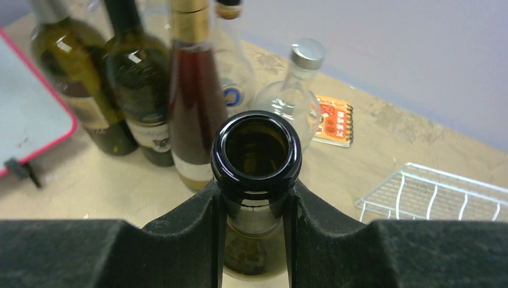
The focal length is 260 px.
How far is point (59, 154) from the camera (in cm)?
40.4
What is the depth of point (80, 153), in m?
0.410
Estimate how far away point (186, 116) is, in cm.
25.8
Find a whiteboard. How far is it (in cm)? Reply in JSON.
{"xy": [38, 120], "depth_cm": 35.8}
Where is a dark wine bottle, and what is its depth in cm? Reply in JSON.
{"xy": [196, 111], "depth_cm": 25.3}
